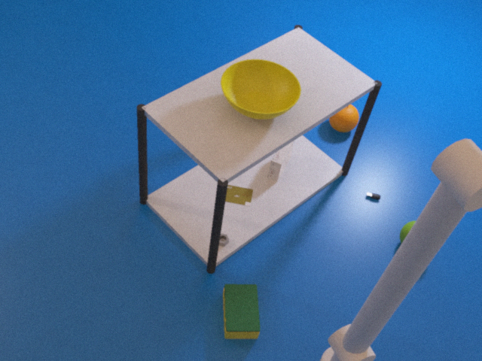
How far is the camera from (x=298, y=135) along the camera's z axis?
1.236 meters

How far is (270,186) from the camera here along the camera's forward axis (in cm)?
152.7

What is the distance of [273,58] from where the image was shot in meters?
1.376

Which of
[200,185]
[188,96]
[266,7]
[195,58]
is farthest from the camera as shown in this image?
[266,7]

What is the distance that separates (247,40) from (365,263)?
858mm

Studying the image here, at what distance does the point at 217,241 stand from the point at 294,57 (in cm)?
46.3

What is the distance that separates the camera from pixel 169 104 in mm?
1242

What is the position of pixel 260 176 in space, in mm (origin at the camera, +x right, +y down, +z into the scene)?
(51, -11, 1546)

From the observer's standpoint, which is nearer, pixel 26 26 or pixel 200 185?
pixel 200 185

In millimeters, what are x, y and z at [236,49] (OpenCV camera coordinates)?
(-13, -412, 1887)

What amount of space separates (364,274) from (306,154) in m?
0.374

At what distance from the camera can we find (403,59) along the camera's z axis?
194.8 centimetres

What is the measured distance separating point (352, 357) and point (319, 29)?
1.210 metres

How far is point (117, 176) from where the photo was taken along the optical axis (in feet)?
4.962

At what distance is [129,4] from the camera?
197.5 cm

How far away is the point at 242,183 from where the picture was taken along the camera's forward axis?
5.001 ft

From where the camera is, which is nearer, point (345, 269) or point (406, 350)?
point (406, 350)

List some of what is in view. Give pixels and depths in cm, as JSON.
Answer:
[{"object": "card", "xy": [239, 195], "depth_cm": 149.7}, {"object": "bowl", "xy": [260, 88], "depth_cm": 129.6}]
